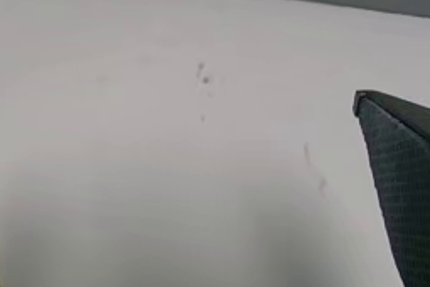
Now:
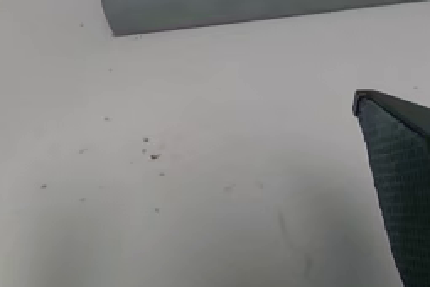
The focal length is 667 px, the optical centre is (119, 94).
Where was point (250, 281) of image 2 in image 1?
[279, 191]
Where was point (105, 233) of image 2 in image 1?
[161, 131]
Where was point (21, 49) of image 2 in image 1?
out of view
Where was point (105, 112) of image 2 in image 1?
[170, 40]
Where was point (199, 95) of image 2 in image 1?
[253, 47]
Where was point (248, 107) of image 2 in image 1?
[293, 66]
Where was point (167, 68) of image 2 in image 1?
[228, 20]
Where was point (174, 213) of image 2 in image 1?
[221, 129]
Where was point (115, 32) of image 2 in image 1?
out of view
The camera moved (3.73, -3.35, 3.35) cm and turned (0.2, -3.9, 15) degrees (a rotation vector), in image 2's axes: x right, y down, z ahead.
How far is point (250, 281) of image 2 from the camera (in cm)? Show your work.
In image 1: (279, 191)
Lens distortion: small
Without the rotation = (279, 191) rotated by (-0.2, 3.9, -15) degrees = (348, 144)
Disparity in y = 144 − 281 = -137 px
Pixels from centre = 144 − 94 = 50 px
Depth = (focal length × move down − pixels from centre × move ahead) / disparity = (667 × (-3.35) − 50 × 3.35) / (-137) = (-2234.45 − 167.5) / (-137) = -2401.95 / (-137) = 17.5 cm
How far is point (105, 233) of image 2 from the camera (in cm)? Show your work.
In image 1: (161, 131)
Lens distortion: small
Without the rotation = (161, 131) rotated by (-0.2, 3.9, -15) degrees = (215, 115)
Disparity in y = 115 − 233 = -118 px
Pixels from centre = 115 − 94 = 21 px
Depth = (focal length × move down − pixels from centre × move ahead) / disparity = (667 × (-3.35) − 21 × 3.35) / (-118) = (-2234.45 − 70.35) / (-118) = -2304.8 / (-118) = 19.5 cm
